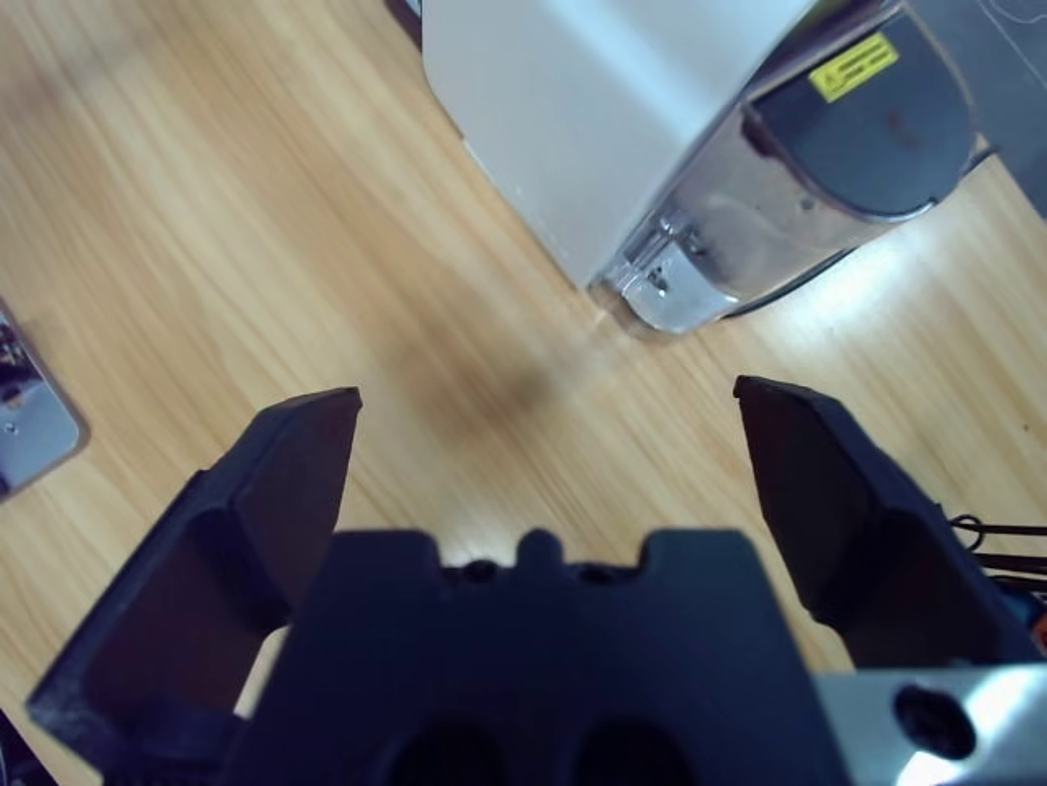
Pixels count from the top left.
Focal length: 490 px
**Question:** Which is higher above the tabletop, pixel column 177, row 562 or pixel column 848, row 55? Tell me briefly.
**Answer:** It's pixel column 177, row 562.

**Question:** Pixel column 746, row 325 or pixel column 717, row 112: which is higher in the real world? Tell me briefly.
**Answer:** Pixel column 717, row 112 is higher.

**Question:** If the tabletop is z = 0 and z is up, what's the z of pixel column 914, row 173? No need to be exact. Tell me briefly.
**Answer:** Its height is 0.17 m.

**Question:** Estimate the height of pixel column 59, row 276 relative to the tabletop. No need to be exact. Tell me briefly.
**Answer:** It's 0.00 m up.

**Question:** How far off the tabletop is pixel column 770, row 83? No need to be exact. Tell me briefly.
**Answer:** Its height is 0.17 m.

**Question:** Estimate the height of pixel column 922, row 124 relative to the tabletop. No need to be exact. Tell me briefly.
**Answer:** Its height is 0.17 m.

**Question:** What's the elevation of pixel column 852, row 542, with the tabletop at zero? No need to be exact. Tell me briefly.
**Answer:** It's 0.22 m up.

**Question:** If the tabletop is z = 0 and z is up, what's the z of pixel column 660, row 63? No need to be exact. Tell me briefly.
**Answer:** It's 0.15 m up.

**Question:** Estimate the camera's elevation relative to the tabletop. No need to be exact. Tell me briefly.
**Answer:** The camera is at 0.29 m.

